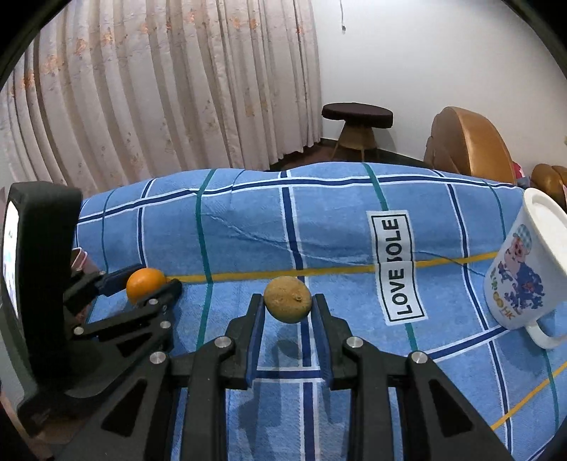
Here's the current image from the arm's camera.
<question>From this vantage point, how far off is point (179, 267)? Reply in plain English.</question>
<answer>I'd estimate 0.181 m.</answer>
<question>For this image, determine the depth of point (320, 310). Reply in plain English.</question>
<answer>Point (320, 310) sits about 0.101 m away.</answer>
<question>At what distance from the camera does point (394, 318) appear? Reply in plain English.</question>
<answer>Roughly 0.141 m from the viewpoint.</answer>
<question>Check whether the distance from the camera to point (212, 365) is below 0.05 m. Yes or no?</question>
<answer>no</answer>
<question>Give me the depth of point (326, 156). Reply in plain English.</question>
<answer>Looks like 1.960 m.</answer>
